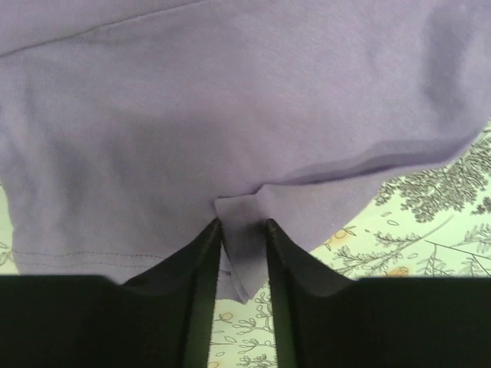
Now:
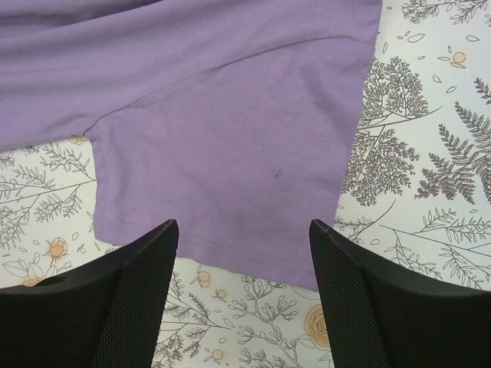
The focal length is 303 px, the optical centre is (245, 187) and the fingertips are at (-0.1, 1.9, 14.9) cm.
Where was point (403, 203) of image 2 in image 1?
[457, 219]
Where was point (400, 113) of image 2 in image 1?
out of view
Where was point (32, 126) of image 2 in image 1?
out of view
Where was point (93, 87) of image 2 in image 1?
out of view
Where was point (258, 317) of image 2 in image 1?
[267, 329]
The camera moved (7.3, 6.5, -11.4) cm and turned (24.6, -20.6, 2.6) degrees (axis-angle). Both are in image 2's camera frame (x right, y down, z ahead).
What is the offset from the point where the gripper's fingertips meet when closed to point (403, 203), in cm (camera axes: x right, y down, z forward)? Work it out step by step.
Same point in image 1: (457, 219)
Lens distortion: small
Corrected for the turn = (457, 219) rotated by (-24.6, 20.6, -2.6) degrees = (776, 406)
Disparity in x = 776 − 403 = 373 px
Pixels from centre = 776 − 245 = 531 px
Depth = (focal length × move right − pixels from centre × move ahead) / disparity = (303 × 7.3 − 531 × (-11.4)) / 373 = (2211.9 − (-6053.4)) / 373 = 8265.3 / 373 = 22.2 cm
Right of the camera = (x − centre x) × depth / focal length = (403 − 245) × 22.2 / 303 = 11.6 cm
Down from the camera = (y − centre y) × depth / focal length = (203 − 187) × 22.2 / 303 = 1.2 cm
Offset = (right, down, depth) − fingertips = (11.6, 1.2, 22.2) − (-0.1, 1.9, 14.9) = (11.7, -0.7, 7.3) cm
Between the fingers? no
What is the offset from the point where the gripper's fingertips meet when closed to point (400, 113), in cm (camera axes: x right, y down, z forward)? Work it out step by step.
Same point in image 1: out of view, so can't triangulate
Depth by eye ≈ 21.3 cm
Right of the camera = (x − centre x) × depth / focal length = (400 − 245) × 21.3 / 303 = 10.9 cm
Down from the camera = (y − centre y) × depth / focal length = (113 − 187) × 21.3 / 303 = -5.2 cm
Offset = (right, down, depth) − fingertips = (10.9, -5.2, 21.3) − (-0.1, 1.9, 14.9) = (11.0, -7.1, 6.4) cm
Between the fingers? no
